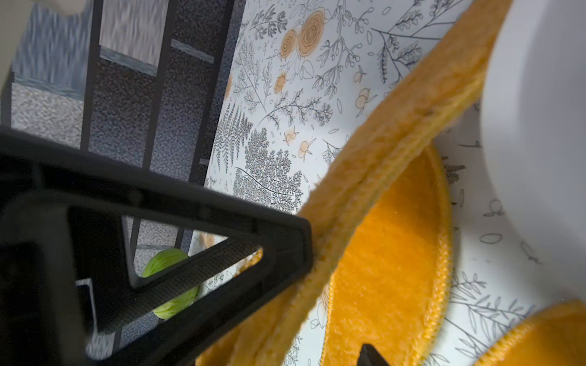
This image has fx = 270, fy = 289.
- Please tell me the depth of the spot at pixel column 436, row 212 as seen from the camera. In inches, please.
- 5.7 inches.
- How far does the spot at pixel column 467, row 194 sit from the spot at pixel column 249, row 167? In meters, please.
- 0.242 meters.
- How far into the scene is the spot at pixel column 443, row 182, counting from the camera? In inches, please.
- 5.7 inches.
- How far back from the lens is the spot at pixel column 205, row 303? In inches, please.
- 2.5 inches.
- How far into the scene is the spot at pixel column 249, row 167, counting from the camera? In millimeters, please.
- 336 millimeters.
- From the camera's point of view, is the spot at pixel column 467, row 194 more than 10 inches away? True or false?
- False.
